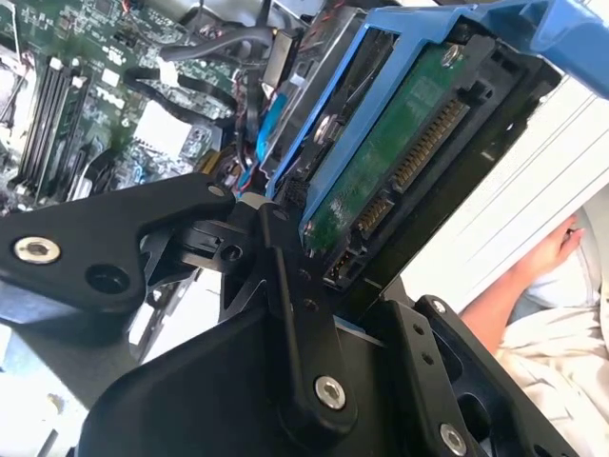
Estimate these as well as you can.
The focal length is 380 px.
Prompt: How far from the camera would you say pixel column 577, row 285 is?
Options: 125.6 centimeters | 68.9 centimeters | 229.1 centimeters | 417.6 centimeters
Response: 68.9 centimeters

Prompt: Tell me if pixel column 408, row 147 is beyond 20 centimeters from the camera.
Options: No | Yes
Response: No

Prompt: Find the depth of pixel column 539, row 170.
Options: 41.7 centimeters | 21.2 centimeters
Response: 41.7 centimeters

